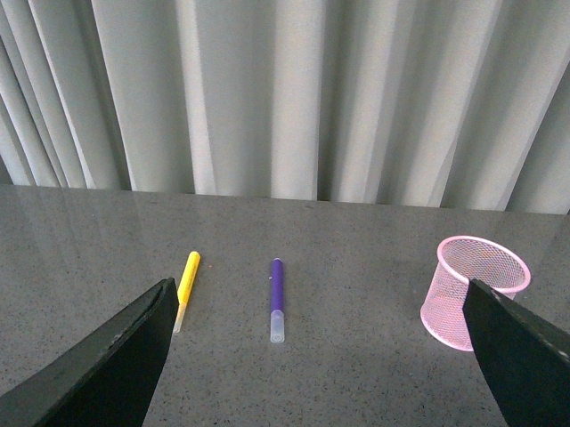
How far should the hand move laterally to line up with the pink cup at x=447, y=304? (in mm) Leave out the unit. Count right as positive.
165
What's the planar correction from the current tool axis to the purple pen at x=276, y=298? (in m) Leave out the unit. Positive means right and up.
(-0.019, -0.233)
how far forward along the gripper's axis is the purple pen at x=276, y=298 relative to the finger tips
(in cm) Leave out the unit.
25.1
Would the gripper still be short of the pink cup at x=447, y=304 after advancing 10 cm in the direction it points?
Yes.
